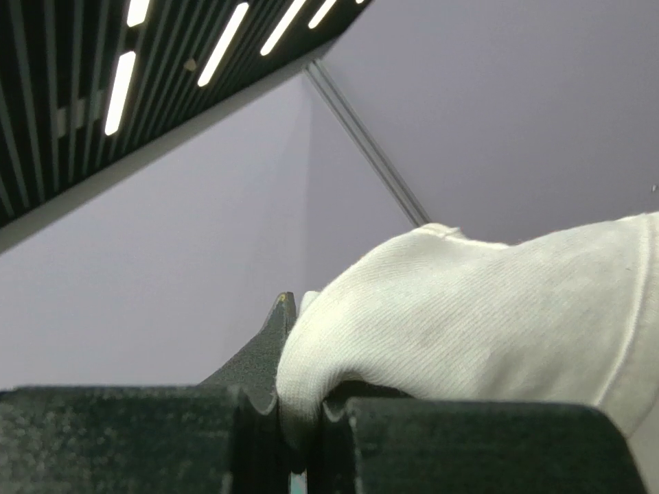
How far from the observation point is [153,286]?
2.399ft

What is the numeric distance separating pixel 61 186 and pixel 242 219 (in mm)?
2880

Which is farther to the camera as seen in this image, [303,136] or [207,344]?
[303,136]

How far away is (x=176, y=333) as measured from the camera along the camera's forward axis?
0.735 meters

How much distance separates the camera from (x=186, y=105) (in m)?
3.188

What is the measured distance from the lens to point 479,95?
2.729 feet

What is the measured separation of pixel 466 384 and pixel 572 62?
80.8 cm

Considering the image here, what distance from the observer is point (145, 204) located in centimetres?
75.0

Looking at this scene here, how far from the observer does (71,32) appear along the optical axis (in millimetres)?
2059

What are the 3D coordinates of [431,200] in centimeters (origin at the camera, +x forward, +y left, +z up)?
(98.6, -22.0, 10.2)

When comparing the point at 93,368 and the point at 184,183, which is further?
the point at 184,183

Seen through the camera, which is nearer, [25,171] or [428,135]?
[428,135]

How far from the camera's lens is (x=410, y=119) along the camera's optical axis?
0.932 m

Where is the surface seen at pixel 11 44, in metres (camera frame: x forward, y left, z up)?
(1.868, 1.398, 0.889)

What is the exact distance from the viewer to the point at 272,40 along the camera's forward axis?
10.404 feet

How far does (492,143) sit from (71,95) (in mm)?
2370

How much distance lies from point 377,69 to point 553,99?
0.342m
